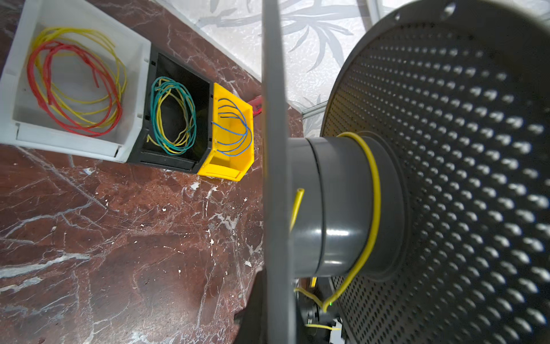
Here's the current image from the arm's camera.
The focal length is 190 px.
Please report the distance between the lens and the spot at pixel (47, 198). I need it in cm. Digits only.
25.1

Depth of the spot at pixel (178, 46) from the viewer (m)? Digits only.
0.442

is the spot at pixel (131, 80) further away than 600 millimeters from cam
no

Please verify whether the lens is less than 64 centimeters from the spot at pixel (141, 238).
yes

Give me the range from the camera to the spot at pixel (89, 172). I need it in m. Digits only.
0.286

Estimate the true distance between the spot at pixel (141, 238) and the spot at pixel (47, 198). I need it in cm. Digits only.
12.7

